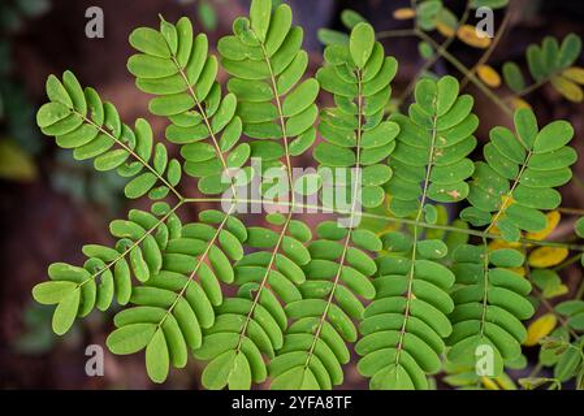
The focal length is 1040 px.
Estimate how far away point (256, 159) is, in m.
0.413
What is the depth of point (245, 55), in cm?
40.3
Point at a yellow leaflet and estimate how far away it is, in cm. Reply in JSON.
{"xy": [548, 256], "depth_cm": 49.6}
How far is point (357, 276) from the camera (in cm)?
41.2
